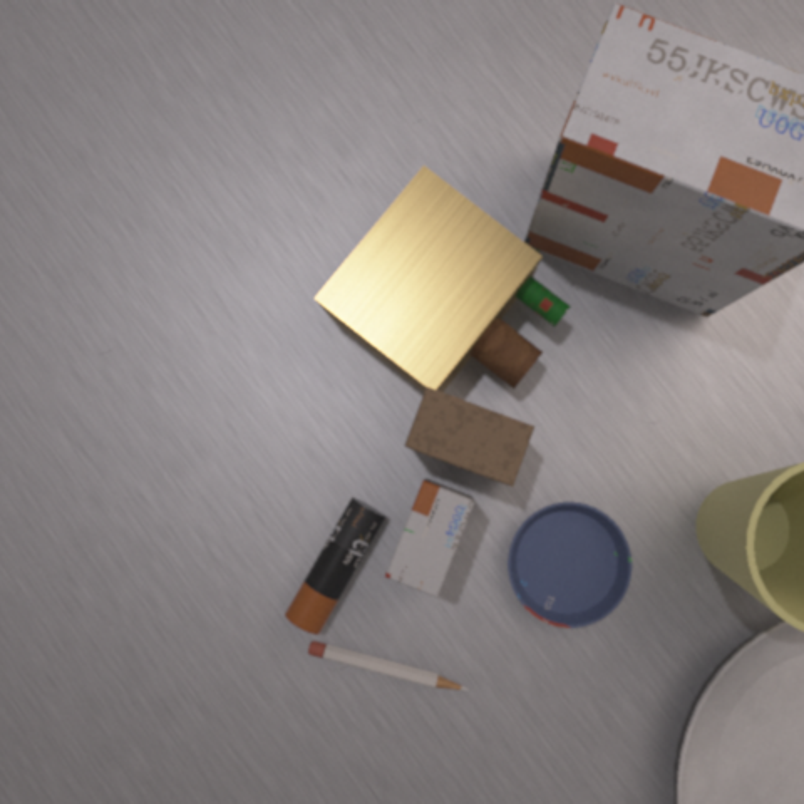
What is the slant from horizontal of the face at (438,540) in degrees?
0
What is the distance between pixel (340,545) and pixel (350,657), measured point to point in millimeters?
61
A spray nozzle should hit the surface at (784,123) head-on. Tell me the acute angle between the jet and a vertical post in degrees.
0
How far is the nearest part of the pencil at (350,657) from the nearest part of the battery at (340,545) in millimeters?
6
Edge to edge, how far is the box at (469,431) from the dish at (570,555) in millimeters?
22
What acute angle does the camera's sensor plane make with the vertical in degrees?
84
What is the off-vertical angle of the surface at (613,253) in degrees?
0
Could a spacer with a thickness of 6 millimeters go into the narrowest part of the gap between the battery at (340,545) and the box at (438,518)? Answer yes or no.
Yes
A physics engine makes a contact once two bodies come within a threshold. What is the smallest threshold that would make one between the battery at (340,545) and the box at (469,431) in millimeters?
37
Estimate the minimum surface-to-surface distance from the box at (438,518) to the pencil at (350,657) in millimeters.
47
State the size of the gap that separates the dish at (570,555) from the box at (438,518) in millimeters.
28
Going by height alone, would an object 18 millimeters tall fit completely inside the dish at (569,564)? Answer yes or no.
No
